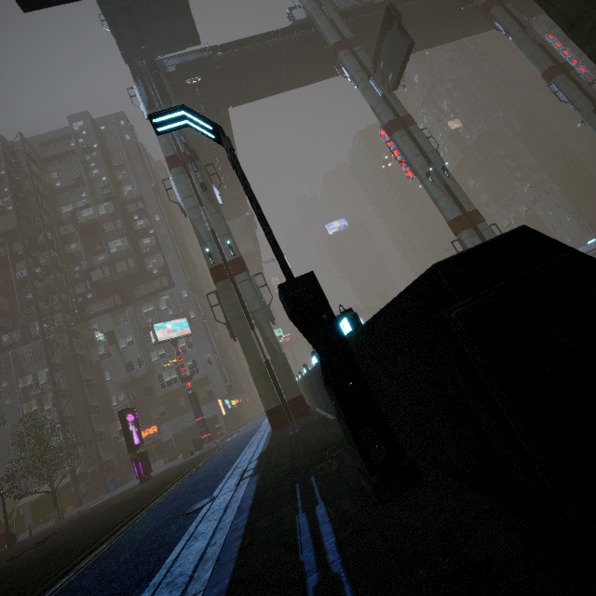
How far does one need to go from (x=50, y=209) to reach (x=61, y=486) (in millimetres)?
34386

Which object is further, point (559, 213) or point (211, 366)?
point (559, 213)

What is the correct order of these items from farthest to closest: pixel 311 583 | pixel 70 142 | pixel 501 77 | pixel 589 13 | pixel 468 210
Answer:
1. pixel 501 77
2. pixel 70 142
3. pixel 468 210
4. pixel 589 13
5. pixel 311 583

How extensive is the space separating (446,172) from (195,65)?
22631 millimetres

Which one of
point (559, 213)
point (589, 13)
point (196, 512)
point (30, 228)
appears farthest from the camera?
point (559, 213)

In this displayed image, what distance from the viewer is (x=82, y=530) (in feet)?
40.5

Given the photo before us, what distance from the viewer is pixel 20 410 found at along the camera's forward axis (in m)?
32.5

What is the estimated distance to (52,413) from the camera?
3319 centimetres

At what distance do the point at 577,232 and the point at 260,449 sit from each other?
220 feet

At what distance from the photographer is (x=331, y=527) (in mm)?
3465

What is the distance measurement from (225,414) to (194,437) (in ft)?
17.5

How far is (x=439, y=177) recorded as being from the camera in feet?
69.2

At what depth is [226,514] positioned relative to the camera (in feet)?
18.6

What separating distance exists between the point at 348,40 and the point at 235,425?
4229 cm

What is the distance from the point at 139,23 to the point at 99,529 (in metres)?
29.0

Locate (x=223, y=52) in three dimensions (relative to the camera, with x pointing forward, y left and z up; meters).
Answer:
(26.00, 6.54, 21.41)

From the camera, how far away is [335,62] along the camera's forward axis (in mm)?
30781

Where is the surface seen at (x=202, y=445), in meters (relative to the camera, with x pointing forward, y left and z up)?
(26.75, 8.57, -13.25)

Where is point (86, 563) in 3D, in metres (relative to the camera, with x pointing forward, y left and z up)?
(7.00, 4.98, -6.25)

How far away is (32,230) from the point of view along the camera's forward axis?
130 ft

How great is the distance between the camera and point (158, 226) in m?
40.6

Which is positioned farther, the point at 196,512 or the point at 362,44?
the point at 362,44
